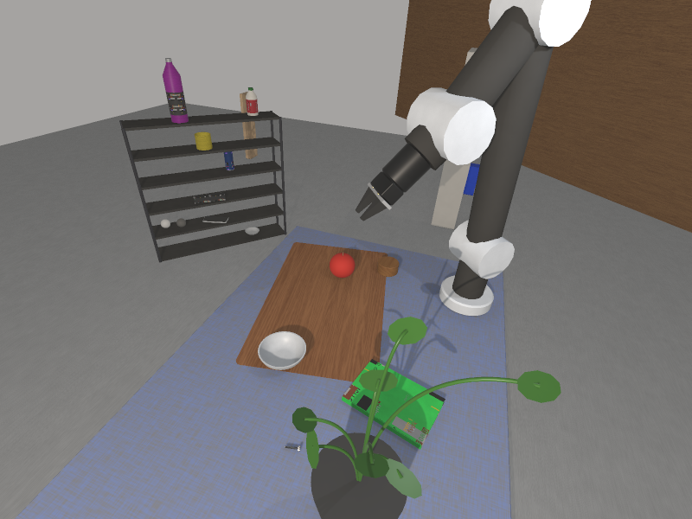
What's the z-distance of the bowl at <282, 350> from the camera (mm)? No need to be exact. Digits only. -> 817
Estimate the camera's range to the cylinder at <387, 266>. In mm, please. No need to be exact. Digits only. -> 1062
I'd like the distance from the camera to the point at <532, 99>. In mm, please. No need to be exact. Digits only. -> 673
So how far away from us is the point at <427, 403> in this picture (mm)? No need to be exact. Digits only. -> 717
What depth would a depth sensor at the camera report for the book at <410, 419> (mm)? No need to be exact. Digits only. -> 687
